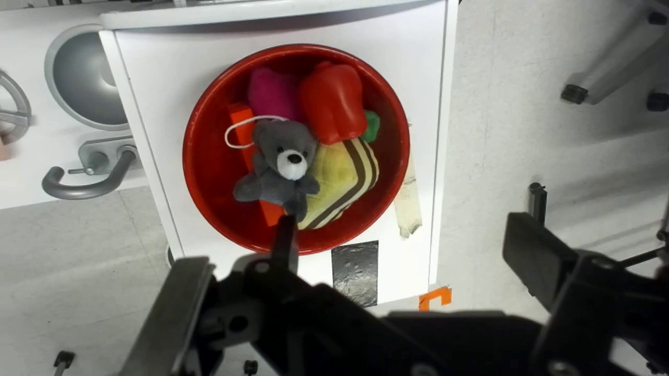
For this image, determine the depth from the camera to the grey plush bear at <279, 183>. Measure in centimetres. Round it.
approximately 25 cm
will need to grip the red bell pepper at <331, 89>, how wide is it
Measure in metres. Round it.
approximately 0.04 m
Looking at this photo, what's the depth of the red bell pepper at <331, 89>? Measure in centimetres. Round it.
approximately 23 cm
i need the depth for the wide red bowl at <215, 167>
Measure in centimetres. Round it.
approximately 28 cm
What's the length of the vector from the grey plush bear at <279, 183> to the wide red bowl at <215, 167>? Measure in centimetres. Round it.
approximately 6 cm
